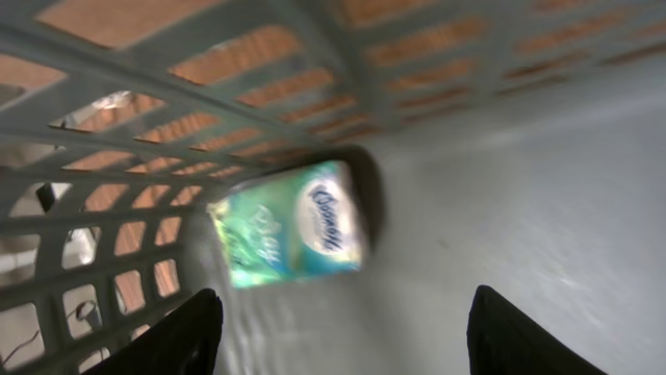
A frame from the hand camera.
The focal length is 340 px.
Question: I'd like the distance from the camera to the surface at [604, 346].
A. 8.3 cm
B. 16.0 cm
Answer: B

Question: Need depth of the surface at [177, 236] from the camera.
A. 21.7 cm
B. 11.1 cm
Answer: A

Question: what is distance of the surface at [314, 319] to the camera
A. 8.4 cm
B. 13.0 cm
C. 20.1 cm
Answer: C

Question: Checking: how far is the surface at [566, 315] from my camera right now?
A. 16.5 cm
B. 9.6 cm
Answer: A

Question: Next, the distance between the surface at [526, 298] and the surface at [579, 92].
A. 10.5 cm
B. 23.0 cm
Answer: A

